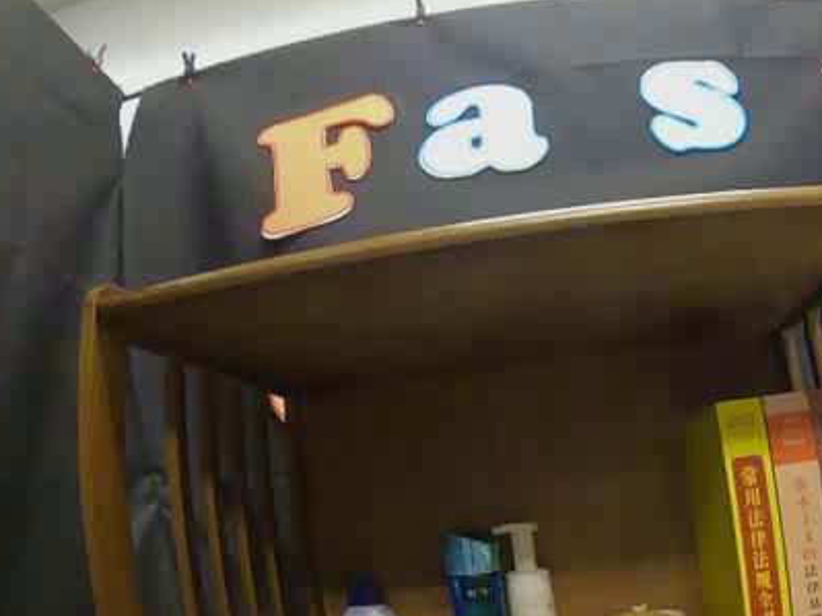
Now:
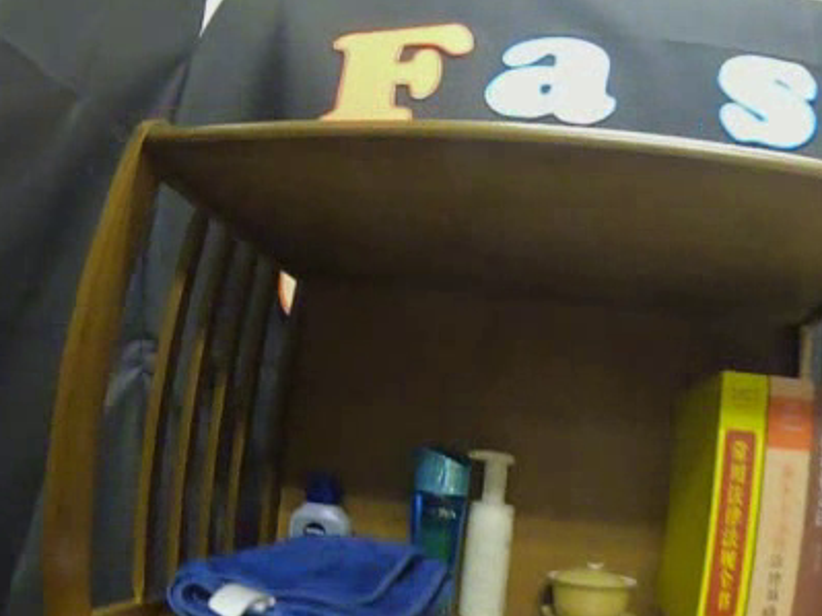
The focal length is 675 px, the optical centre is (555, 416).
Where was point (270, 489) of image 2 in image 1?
[312, 592]
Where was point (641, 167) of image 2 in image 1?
[582, 239]
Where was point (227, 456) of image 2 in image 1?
[263, 580]
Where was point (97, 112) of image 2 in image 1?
[43, 256]
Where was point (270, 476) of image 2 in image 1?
[309, 581]
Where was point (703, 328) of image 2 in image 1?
[686, 354]
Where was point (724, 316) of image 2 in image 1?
[704, 339]
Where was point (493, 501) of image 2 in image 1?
[526, 569]
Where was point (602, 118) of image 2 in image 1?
[538, 162]
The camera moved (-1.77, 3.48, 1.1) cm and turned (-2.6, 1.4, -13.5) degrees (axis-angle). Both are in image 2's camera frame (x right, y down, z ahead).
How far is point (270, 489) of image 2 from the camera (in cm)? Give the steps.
Same point in image 1: (312, 592)
Lens distortion: too large to triangulate
Estimated depth ≈ 68.4 cm
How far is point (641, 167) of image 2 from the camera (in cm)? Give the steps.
Same point in image 1: (582, 239)
Lens distortion: too large to triangulate
Estimated depth ≈ 39.6 cm
